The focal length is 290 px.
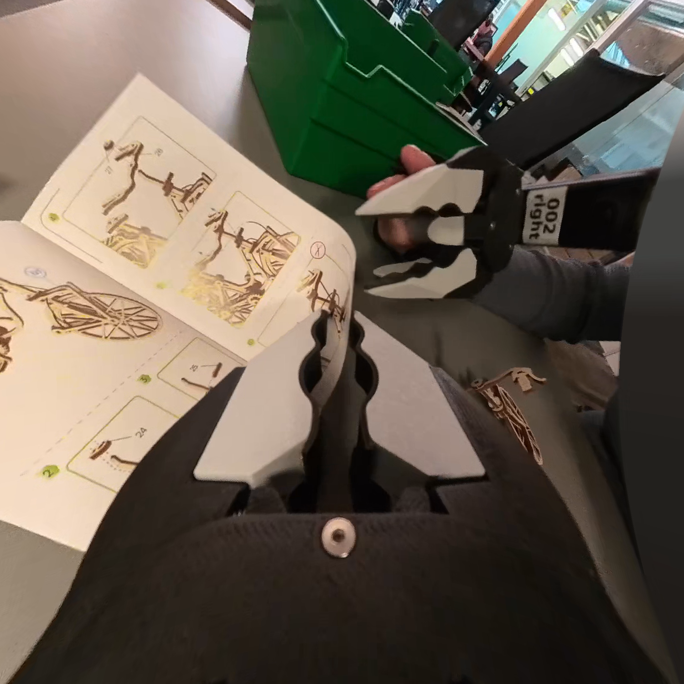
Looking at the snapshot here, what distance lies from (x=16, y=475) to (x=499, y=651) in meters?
0.14

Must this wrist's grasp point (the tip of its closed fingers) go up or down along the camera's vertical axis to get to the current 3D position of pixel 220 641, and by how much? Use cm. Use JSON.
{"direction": "down", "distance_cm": 5.6}

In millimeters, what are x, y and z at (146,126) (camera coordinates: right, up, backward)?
(-94, 104, -138)

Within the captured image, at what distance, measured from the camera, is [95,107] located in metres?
0.18

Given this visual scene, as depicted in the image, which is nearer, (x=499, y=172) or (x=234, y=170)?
(x=234, y=170)

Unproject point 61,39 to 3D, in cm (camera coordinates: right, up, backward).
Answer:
(-18.9, 20.3, -19.3)

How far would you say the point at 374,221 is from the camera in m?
0.31

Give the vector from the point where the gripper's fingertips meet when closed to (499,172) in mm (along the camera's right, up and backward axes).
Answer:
(108, 100, -44)

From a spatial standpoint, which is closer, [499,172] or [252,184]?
[252,184]

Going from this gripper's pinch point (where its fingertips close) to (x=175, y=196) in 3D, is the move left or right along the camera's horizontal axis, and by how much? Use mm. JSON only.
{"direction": "left", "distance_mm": 83}

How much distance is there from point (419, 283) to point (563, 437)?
0.846 feet

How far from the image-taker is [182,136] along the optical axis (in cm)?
14.2

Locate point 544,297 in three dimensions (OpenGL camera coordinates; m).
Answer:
(0.225, 0.050, -0.319)

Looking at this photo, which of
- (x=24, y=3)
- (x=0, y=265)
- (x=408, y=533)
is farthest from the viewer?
(x=24, y=3)

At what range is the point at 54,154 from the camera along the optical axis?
15.2 centimetres

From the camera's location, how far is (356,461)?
16.0cm

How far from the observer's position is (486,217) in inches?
7.94

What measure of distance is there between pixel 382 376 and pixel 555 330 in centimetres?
35.5

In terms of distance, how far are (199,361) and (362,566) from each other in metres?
0.12

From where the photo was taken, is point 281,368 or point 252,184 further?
point 252,184

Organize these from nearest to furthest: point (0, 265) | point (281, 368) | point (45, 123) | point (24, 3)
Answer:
point (281, 368) < point (0, 265) < point (45, 123) < point (24, 3)

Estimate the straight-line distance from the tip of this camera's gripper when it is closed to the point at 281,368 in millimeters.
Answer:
65

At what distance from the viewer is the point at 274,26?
253 millimetres

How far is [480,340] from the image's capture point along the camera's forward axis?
0.30 meters

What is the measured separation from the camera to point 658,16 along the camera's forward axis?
3.72 metres

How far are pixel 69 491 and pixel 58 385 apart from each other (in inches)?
1.55

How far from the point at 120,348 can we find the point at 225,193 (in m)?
0.09
